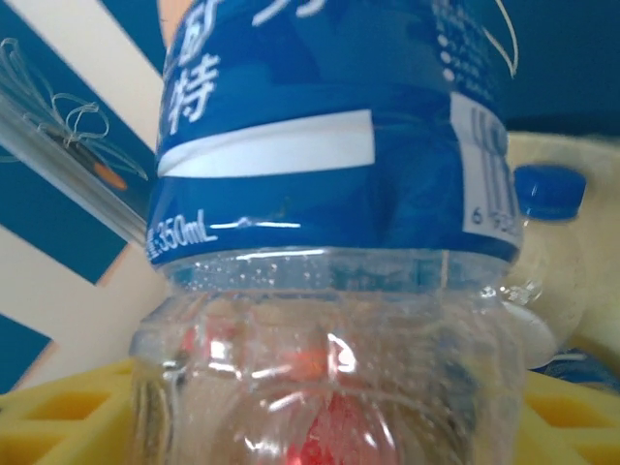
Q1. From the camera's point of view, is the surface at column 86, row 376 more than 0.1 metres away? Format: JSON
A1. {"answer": false}

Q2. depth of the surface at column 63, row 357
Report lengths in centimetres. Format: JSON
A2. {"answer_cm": 65.6}

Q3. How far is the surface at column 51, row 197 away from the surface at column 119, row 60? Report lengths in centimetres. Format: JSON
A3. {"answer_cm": 38.9}

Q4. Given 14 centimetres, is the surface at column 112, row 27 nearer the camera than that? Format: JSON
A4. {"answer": false}

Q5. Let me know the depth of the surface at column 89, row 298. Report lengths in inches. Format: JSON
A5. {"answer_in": 26.9}

